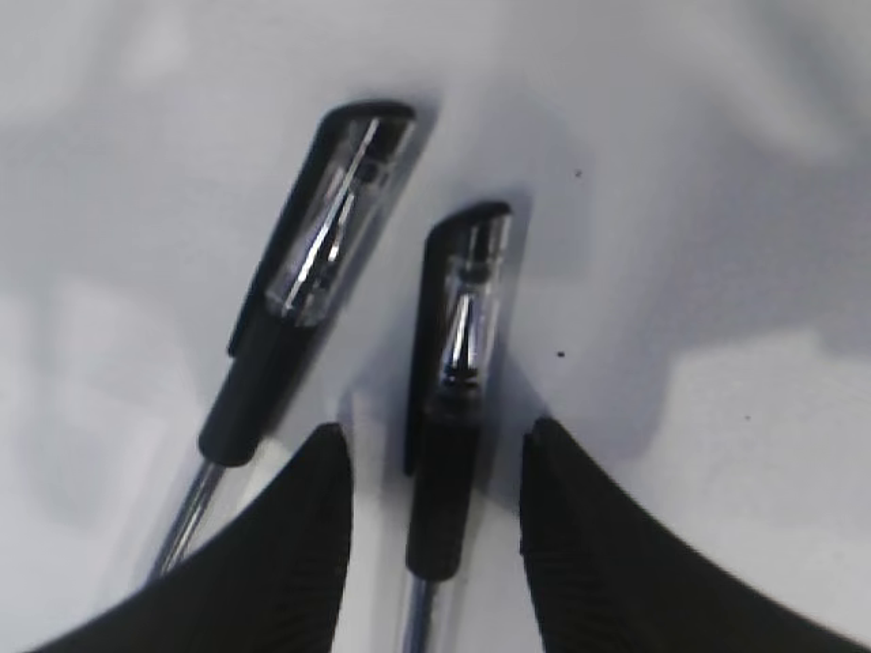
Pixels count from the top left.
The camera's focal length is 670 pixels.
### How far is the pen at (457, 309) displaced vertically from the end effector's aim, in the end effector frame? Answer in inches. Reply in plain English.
You need 1.1 inches up.

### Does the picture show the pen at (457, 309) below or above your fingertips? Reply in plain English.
In the picture, the pen at (457, 309) is above the fingertips.

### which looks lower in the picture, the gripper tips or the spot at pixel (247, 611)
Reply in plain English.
The spot at pixel (247, 611) is lower in the picture.

